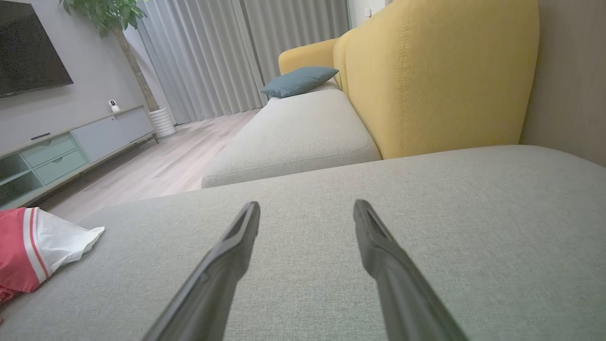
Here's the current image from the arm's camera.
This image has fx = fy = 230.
Compare the depth of the spot at (120, 306) and the spot at (86, 42). Which is farther?
[1] the spot at (120, 306) [2] the spot at (86, 42)

2

Please identify which of the spot at (456, 96) and the spot at (135, 154) is nearest the camera.
[1] the spot at (456, 96) [2] the spot at (135, 154)

1

checking depth order, the spot at (111, 280) or the spot at (125, 103) nearer the camera?
[1] the spot at (125, 103) [2] the spot at (111, 280)

2

How far away from the viewer does the spot at (231, 42) sit?
[1] 1.5m [2] 3.3m

2

What's the length of the vector from the spot at (456, 96) to the spot at (86, 42)?
[1] 3.7m [2] 5.2m

1

